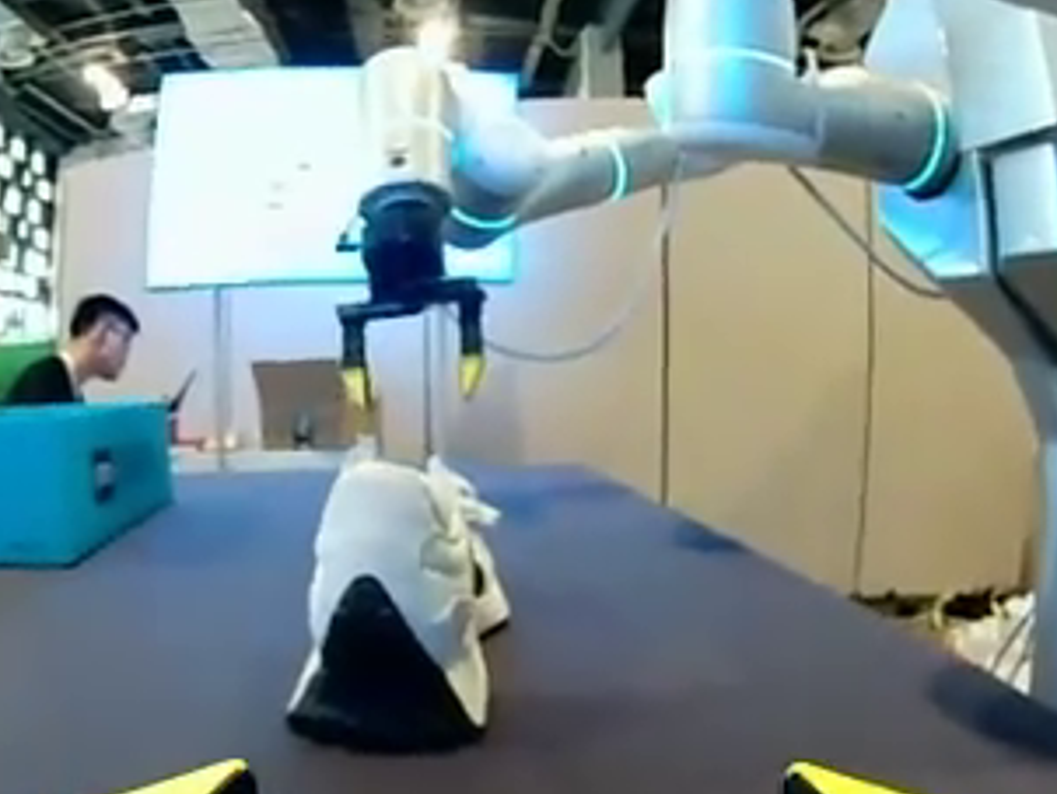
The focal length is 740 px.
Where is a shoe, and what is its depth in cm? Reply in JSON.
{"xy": [393, 680], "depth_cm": 30.9}
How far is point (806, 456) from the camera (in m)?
2.571
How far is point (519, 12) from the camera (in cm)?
580.0
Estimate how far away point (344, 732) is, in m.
0.313
